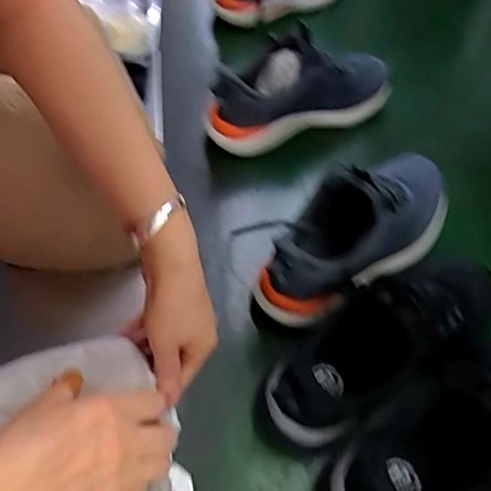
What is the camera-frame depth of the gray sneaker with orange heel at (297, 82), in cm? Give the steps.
Edges: (204, 122), (387, 66)
Physical size parallel to the image plane ≈ 28.5 cm
Apparent size = √((387 − 204)² + (122 − 66)²) = 191 px
Focal length ≈ 500 px
Distance = focal length × physical size ÷ apparent size = 500 × 28.5 ÷ 191 = 74.6 cm
